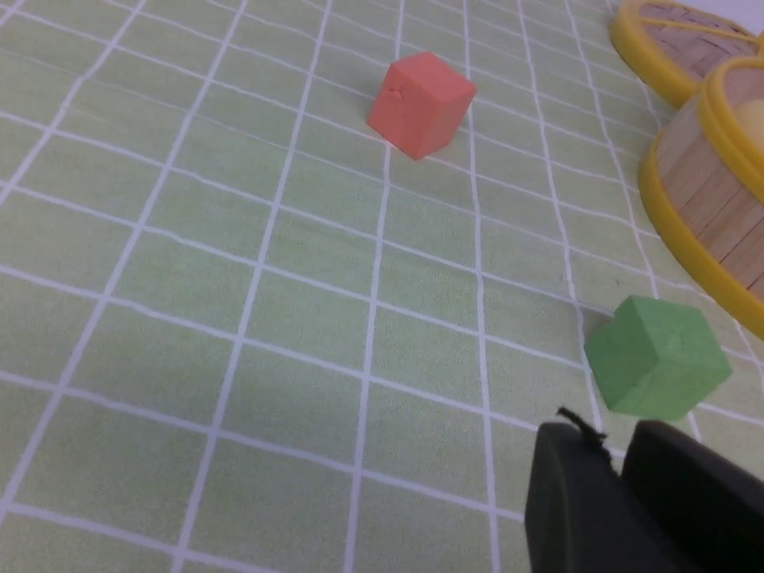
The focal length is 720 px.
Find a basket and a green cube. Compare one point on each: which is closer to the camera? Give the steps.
Basket: pixel (742, 220), depth ≈ 35.4 cm
Green cube: pixel (657, 359), depth ≈ 27.0 cm
Depths: 27.0 < 35.4
Closer to the camera: green cube
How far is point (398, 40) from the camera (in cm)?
45.4
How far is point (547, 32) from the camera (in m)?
0.545
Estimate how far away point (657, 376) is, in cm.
27.6
